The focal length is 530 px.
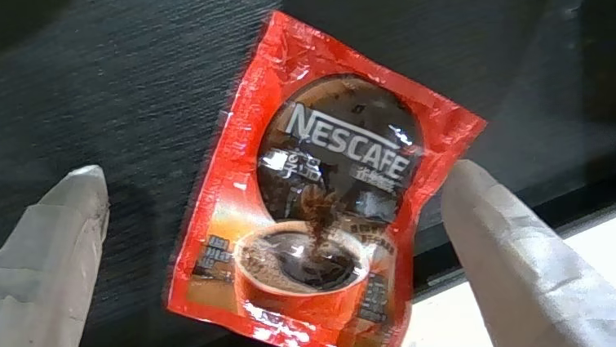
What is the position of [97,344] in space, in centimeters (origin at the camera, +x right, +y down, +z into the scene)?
(-6.4, 5.2, 15.1)

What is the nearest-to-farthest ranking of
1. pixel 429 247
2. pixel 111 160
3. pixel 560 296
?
pixel 560 296, pixel 111 160, pixel 429 247

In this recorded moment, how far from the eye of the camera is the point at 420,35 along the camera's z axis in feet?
0.50

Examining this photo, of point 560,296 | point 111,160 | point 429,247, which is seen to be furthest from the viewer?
point 429,247

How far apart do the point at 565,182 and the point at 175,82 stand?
13.6cm

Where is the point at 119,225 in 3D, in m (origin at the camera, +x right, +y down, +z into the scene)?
(-0.052, 0.014, 0.140)

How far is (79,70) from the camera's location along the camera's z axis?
0.403 ft

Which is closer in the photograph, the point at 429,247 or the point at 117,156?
the point at 117,156

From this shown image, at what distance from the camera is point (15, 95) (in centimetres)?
11.9

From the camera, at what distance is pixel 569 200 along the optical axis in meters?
0.20

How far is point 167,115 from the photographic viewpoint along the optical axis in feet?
0.44

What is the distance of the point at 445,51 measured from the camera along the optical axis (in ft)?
0.52

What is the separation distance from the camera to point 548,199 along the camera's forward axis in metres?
0.19

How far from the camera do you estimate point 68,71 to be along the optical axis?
122mm

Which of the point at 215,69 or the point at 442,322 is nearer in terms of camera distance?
the point at 215,69

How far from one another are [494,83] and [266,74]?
0.233ft

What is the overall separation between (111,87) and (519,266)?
0.10m

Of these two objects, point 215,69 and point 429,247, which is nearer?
point 215,69

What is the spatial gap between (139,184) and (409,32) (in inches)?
3.27

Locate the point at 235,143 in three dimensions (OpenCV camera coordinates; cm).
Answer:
(-2.0, -0.8, 14.0)

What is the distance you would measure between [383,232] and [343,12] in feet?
0.19

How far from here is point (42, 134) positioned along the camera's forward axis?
0.12 meters

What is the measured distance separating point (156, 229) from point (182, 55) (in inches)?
1.90
